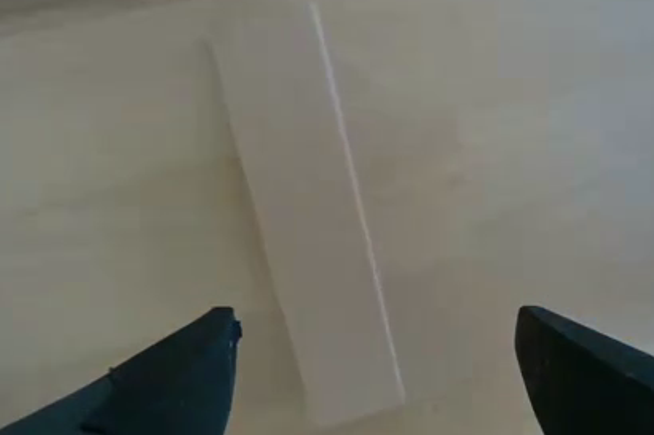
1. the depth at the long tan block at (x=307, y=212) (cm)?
About 16.1 cm
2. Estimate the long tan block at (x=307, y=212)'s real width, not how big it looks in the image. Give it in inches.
About 1.3 in
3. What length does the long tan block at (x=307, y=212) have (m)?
About 0.131 m
